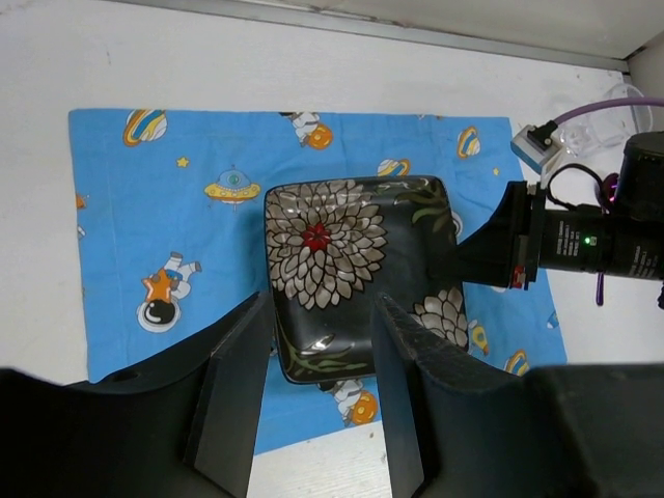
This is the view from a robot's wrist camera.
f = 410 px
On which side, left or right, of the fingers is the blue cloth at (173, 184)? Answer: Left.
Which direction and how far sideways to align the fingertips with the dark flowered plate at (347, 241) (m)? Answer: It comes to 0.019m to the right.
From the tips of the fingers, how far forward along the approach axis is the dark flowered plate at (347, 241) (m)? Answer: Roughly 0.191m ahead of the tips.
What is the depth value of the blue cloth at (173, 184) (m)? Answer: Somewhere near 0.412m.
